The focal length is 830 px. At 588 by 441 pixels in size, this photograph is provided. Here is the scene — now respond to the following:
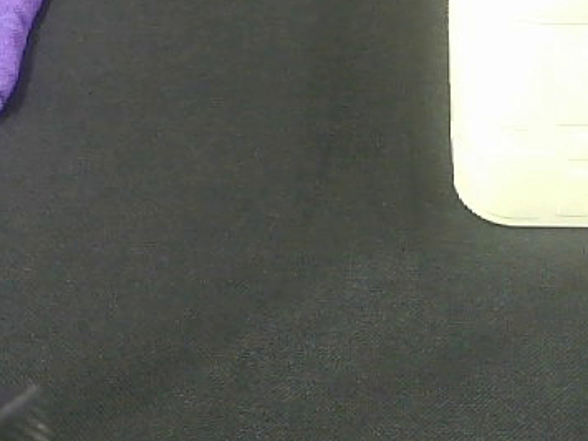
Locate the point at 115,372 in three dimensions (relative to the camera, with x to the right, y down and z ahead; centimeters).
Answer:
(-8.3, 7.1, 39.6)

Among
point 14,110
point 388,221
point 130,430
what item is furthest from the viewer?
point 14,110

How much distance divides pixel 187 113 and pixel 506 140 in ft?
0.712

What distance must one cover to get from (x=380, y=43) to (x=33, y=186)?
23.2cm

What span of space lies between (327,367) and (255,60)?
0.767 feet

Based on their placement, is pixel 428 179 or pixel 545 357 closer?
pixel 545 357

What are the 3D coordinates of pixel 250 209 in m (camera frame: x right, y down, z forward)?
(-0.023, -0.006, 0.457)

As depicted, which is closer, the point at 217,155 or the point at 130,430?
the point at 130,430

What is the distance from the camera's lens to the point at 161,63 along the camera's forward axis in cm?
54.5

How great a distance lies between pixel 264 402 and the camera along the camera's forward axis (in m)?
0.380

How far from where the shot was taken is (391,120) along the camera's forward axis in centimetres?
49.6

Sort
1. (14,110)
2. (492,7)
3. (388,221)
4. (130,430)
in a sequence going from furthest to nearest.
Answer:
(14,110)
(388,221)
(130,430)
(492,7)

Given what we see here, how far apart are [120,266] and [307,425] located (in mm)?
135

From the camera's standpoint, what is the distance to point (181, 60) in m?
0.547

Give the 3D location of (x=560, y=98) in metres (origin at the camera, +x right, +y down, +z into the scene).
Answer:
(0.111, -0.051, 0.339)

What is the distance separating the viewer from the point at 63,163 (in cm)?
49.1

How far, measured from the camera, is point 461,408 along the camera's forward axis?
1.208ft

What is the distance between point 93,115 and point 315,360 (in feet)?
0.731

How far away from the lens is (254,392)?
1.257 ft

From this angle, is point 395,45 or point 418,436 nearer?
point 418,436

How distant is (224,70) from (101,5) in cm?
11.5

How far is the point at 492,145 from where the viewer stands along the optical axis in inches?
14.81

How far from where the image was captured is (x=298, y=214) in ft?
1.483
